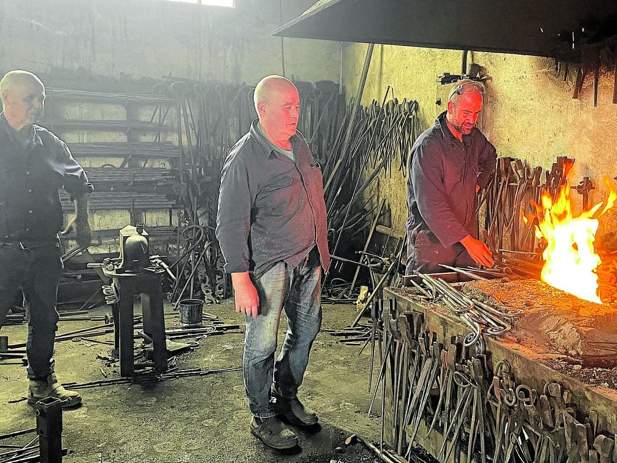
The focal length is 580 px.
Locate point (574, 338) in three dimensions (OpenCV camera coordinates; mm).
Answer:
(891, 358, 1892)

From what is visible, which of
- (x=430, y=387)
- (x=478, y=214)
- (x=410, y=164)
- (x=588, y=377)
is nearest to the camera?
(x=588, y=377)

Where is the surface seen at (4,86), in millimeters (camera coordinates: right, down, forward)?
(-1659, -790, 3231)

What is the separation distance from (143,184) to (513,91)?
4420 mm

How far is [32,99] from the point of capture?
10.8ft

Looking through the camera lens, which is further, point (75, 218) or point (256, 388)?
point (75, 218)

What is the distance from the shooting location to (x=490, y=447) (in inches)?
91.3

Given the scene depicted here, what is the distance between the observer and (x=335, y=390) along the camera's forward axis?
3927 millimetres

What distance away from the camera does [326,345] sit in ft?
16.2

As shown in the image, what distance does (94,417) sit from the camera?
3.52 m

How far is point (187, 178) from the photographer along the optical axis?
7162 millimetres

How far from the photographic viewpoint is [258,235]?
298cm

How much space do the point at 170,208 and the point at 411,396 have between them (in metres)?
5.15

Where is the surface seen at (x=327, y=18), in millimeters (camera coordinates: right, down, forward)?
(101, -1113, 3012)

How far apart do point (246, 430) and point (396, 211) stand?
4064 millimetres

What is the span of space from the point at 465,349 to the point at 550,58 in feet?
9.34

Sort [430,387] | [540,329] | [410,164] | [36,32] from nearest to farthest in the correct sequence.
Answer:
[540,329], [430,387], [410,164], [36,32]

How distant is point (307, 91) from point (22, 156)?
487 cm

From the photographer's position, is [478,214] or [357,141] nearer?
[478,214]

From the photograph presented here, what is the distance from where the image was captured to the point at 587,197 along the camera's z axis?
12.8ft

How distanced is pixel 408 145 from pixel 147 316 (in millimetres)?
3534

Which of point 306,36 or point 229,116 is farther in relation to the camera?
point 229,116

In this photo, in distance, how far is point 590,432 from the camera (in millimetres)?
1605
